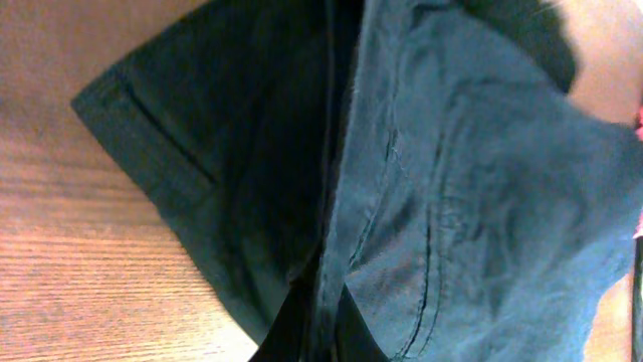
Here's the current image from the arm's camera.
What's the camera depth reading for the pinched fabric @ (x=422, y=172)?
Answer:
20.9 centimetres
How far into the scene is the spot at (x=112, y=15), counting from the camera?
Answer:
12.6 centimetres
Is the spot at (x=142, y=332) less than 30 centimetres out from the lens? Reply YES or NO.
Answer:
YES
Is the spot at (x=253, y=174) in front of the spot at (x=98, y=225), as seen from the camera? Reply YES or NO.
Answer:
NO
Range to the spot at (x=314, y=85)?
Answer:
15.9 centimetres
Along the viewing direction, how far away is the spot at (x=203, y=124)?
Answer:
13.9 centimetres
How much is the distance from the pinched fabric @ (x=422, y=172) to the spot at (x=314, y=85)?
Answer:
9.4 centimetres
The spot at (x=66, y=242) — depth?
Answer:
12.1 centimetres
